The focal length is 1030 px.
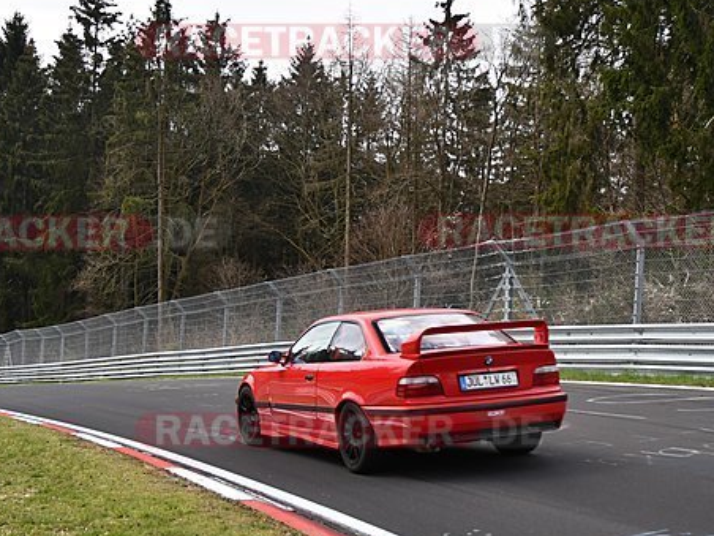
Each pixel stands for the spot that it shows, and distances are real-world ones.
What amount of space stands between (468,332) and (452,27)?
125 ft

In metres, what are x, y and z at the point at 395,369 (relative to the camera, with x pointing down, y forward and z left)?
(0.83, 8.41, -0.32)

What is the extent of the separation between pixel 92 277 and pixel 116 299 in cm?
207

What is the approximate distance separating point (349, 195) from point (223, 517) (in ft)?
111

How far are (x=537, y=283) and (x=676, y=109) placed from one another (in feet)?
18.5

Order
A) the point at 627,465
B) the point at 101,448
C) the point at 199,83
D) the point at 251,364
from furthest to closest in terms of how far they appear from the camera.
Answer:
the point at 199,83 → the point at 251,364 → the point at 101,448 → the point at 627,465

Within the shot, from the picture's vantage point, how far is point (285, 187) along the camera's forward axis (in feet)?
160

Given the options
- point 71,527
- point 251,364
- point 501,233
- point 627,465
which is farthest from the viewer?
point 501,233

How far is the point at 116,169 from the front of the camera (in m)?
47.6

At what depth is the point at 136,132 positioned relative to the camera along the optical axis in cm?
4546

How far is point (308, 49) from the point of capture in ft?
194

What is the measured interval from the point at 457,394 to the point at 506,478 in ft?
2.50

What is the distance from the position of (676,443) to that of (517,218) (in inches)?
1022

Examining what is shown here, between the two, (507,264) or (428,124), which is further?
(428,124)

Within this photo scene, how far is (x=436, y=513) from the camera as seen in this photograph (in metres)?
7.03

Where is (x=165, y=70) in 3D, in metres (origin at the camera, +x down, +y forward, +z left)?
(-8.53, 44.15, 8.29)

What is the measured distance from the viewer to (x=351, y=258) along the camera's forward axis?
41.5 metres

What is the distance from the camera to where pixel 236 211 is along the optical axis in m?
48.1

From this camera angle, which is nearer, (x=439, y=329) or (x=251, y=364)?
(x=439, y=329)

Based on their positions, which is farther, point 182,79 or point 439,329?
point 182,79

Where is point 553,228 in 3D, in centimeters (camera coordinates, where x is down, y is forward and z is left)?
(-96, 2490, -475)

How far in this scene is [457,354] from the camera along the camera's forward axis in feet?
27.6

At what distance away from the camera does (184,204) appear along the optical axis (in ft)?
153
